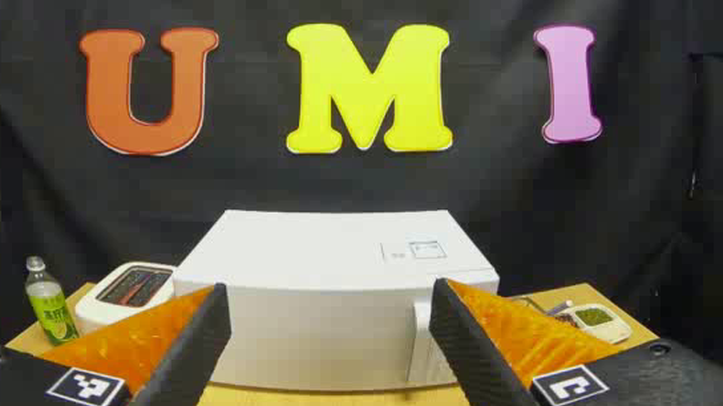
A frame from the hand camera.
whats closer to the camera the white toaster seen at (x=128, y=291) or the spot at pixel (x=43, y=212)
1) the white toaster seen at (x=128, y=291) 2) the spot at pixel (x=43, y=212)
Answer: 1)
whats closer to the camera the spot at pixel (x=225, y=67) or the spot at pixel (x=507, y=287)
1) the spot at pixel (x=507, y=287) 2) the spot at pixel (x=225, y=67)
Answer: 2)
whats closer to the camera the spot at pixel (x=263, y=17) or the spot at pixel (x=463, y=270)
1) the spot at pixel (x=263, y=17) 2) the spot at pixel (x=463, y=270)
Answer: 2)
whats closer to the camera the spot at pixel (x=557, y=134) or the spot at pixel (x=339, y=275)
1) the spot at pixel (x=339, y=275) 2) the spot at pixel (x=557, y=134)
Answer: 1)
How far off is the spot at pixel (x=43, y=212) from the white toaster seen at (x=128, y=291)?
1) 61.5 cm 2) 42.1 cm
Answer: 2)
